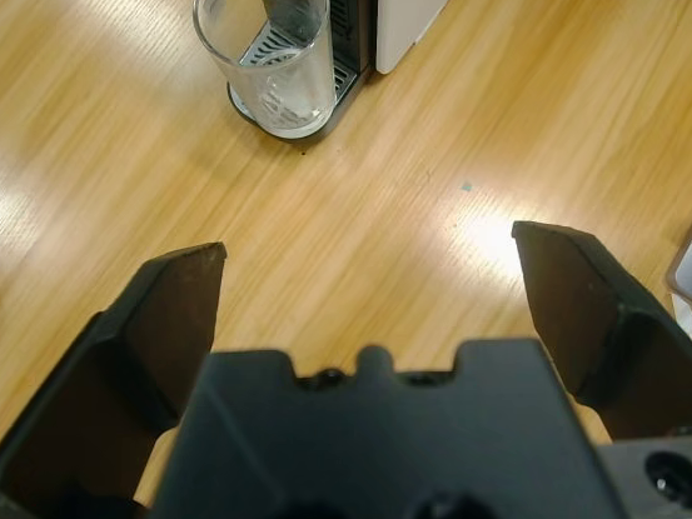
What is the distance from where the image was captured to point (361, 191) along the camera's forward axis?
29.7 centimetres

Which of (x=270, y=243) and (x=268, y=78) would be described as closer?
(x=268, y=78)

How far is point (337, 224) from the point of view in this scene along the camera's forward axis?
11.58 inches

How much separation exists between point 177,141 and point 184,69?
0.064m

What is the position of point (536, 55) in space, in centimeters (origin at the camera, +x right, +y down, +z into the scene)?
(16.0, -17.2, 30.9)

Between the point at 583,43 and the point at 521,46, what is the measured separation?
5.4cm

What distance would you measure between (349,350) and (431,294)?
0.248 feet

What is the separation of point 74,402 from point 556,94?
14.25 inches

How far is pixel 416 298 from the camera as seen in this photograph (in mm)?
282

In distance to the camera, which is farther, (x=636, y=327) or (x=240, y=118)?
(x=240, y=118)

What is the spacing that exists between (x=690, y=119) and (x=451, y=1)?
0.734ft

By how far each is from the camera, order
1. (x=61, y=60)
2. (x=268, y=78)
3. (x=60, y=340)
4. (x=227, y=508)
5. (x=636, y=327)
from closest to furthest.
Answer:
(x=227, y=508), (x=636, y=327), (x=268, y=78), (x=60, y=340), (x=61, y=60)

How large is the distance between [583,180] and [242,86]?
0.262 meters

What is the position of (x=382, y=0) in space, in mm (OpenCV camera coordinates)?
(22, -158, 230)

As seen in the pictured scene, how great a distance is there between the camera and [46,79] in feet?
1.069

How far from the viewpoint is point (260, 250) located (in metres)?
0.294

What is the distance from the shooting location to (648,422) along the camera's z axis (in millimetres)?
69

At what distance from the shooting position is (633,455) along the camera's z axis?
0.152 ft

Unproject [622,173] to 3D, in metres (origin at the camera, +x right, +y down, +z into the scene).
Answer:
(0.223, -0.070, 0.290)

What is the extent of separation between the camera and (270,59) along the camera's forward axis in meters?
0.289

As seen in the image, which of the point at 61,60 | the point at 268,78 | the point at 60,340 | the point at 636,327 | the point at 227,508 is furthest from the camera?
the point at 61,60

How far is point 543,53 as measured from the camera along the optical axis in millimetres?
309

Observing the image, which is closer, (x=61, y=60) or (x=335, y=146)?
(x=335, y=146)
